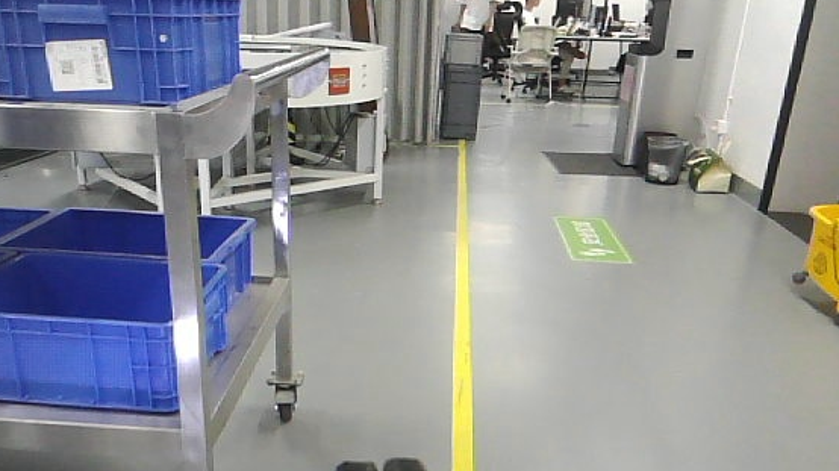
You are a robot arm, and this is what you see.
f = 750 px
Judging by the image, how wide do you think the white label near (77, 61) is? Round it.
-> 0.1 metres
